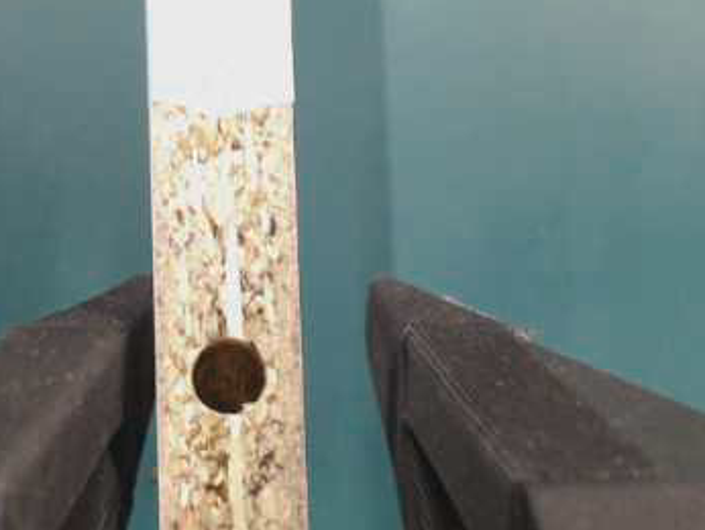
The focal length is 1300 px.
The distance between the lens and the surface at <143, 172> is 7.0 in.
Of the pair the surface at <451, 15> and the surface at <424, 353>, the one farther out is the surface at <451, 15>.
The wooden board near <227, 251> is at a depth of 5.4 in.
